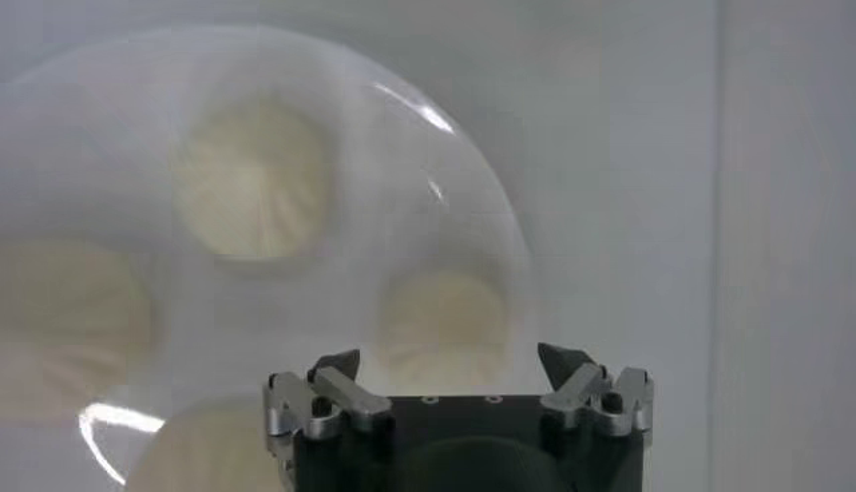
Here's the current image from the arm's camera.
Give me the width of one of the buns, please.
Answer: approximately 83 millimeters
